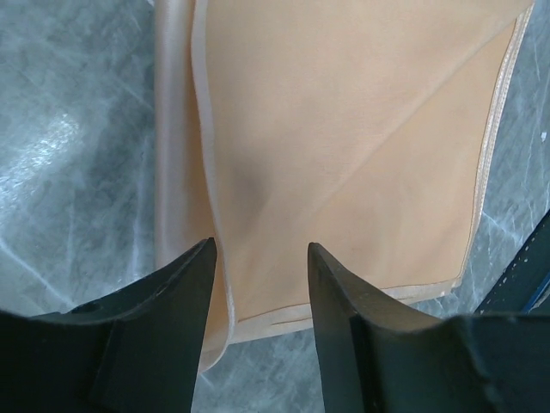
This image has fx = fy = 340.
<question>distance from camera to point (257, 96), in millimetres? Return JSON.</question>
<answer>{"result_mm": 174}</answer>
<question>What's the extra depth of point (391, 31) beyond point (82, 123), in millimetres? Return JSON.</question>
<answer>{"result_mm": 51}</answer>
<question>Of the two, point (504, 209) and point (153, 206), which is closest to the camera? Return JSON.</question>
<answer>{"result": "point (153, 206)"}</answer>
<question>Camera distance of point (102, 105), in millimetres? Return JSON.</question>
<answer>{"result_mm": 149}</answer>
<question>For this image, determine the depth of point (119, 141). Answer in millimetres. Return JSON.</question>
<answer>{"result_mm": 155}</answer>
